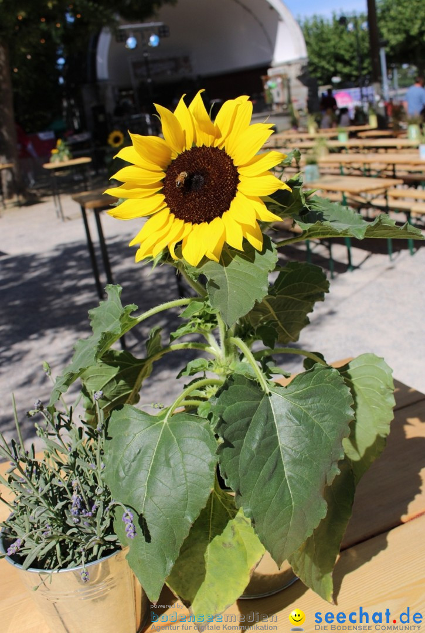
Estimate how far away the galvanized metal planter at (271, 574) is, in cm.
105.6
